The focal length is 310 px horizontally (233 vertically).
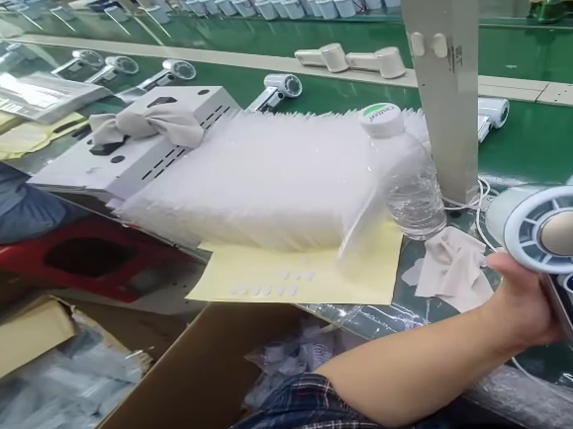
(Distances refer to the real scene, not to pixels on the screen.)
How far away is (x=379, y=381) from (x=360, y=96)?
0.856 m

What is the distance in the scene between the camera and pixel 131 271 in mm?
1873

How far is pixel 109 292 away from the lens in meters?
1.899

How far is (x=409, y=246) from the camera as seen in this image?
0.374m

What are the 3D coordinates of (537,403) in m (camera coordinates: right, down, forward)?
(0.204, 0.220, 0.195)

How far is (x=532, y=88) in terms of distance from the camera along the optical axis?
46.6 cm

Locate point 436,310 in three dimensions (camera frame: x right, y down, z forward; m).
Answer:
(0.153, 0.139, 0.299)

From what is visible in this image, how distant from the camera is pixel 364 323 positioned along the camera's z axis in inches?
13.28

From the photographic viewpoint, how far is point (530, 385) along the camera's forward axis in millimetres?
206

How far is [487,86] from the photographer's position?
514mm

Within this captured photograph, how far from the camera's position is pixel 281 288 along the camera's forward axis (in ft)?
1.409

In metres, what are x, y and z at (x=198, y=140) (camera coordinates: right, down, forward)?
(-0.105, -0.130, 0.514)

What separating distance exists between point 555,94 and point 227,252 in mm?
655

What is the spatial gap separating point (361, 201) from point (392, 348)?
0.180m

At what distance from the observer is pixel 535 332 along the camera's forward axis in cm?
15.3

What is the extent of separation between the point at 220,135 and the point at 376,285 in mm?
345
